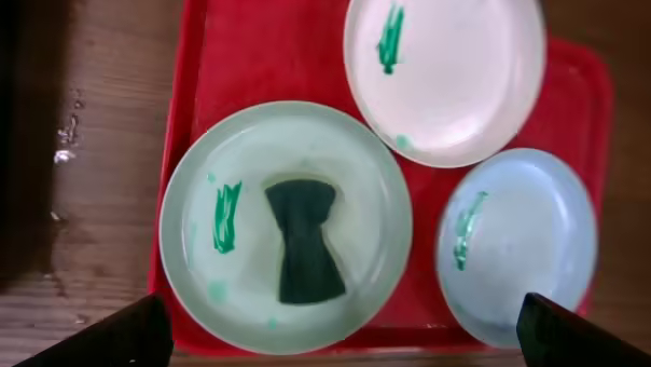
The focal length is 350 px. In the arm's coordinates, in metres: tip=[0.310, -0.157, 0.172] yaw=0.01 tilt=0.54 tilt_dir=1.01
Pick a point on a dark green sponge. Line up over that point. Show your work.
Dark green sponge: pixel (304, 254)
Going straight down, the gripper lands at: (271, 232)
Offset right in the image ≈ 0.020 m
Offset up in the image ≈ -0.013 m
Image right, in the arm's axes = (cos(yaw), sin(yaw)) = (cos(0.01), sin(0.01)) = (1.000, 0.010)
Image up, in the arm's axes = (-sin(yaw), cos(yaw)) = (-0.010, 1.000)
Move = offset right × image right + offset up × image up = 0.020 × (1.000, 0.010) + (-0.013) × (-0.010, 1.000) = (0.020, -0.013) m
Goal = tip + move = (0.310, -0.157) + (0.020, -0.013) = (0.330, -0.170) m
Distance to move = √(0.020² + (-0.013)²) = 0.024 m
Lined up already (within 0.02 m)? 0.024 ≥ 0.02, so no
